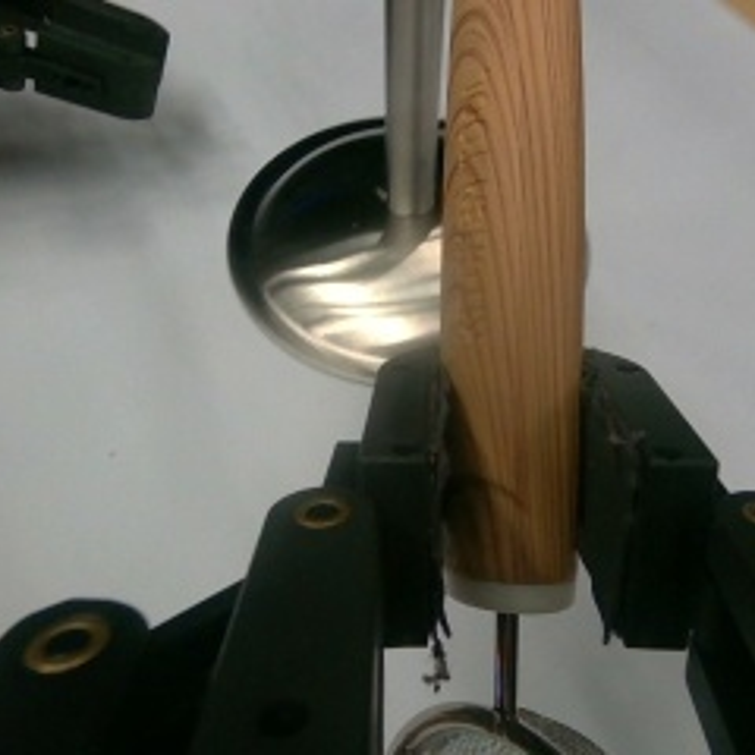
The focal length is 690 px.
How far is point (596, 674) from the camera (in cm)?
20.1
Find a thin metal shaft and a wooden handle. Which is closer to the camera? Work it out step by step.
Thin metal shaft: pixel (419, 95), depth ≈ 22.0 cm
Wooden handle: pixel (511, 272), depth ≈ 9.5 cm
Comparison: 9.5 < 22.0
Closer: wooden handle
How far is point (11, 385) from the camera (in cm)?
24.0
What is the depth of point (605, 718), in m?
0.195
